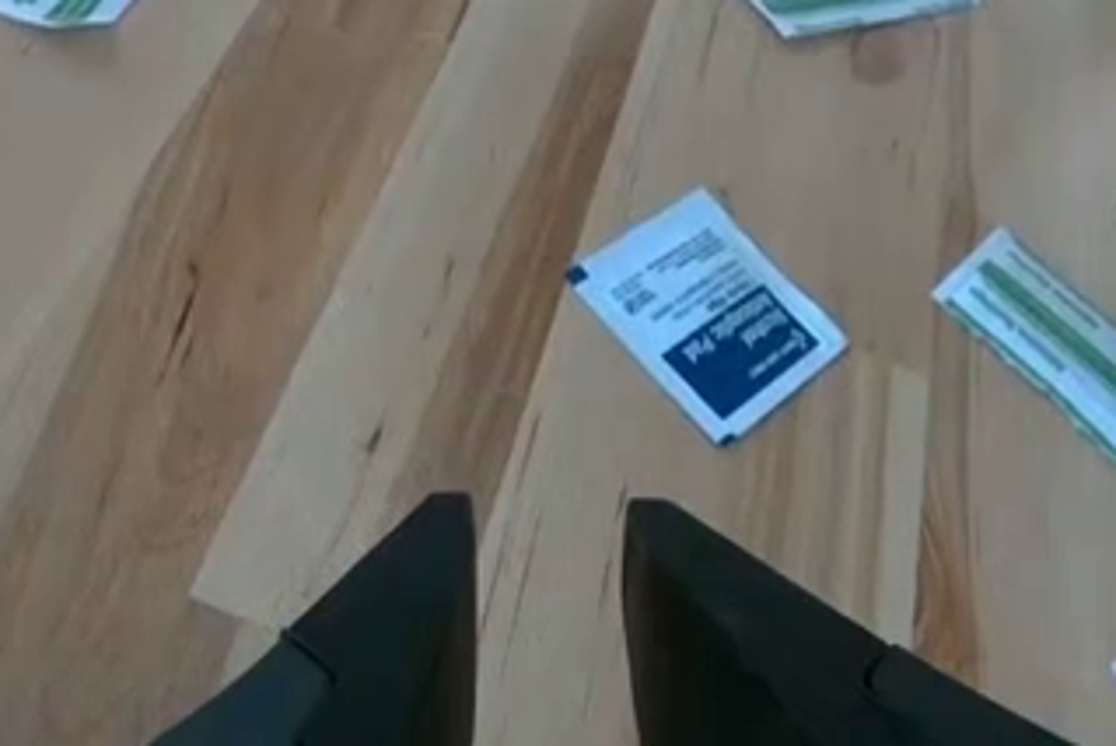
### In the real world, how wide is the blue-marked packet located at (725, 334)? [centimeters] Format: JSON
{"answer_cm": 5.1}

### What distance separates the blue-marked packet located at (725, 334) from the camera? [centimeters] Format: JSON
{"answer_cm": 25.0}

